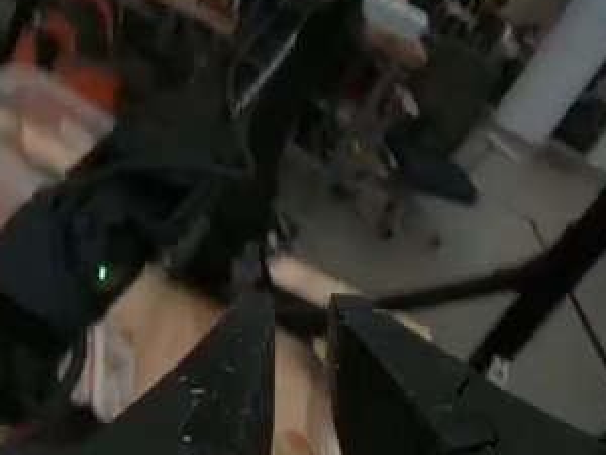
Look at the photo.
Operator: How far does pixel (x=354, y=152) lie from the point of view of this shot?
Robot: Estimated at 3.70 m.
Operator: What distance separates pixel (x=160, y=43) from the camera?
Robot: The camera is 3.00 m from pixel (x=160, y=43).
Operator: Straight-line distance, pixel (x=110, y=328) to pixel (x=352, y=11)?
Robot: Straight line: 0.38 m.
Operator: For this image, determine the depth of pixel (x=110, y=328).
Robot: About 0.63 m.
